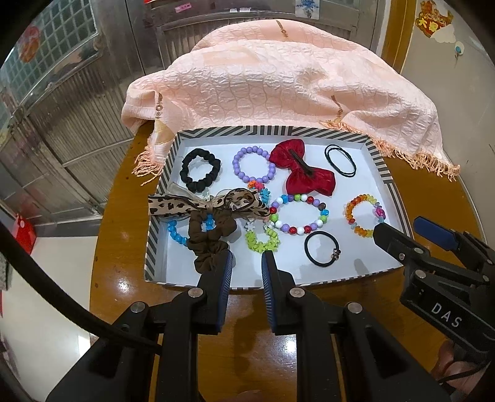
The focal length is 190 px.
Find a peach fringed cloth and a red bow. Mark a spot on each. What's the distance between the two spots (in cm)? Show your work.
Peach fringed cloth: pixel (267, 71), depth ≈ 25.6 cm
Red bow: pixel (305, 179), depth ≈ 24.5 cm
Offset in the image plane ≈ 19.3 cm
Depth offset = 25.6 - 24.5 = 1.1 cm
Total distance = √(offset in the image plane² + depth offset²) = √(19.3² + 1.1²) = 19.3 cm
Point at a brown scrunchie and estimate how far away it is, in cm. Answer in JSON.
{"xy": [207, 245], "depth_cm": 20.0}
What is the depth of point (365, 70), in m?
0.266
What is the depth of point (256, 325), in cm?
17.7
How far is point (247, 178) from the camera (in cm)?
25.8
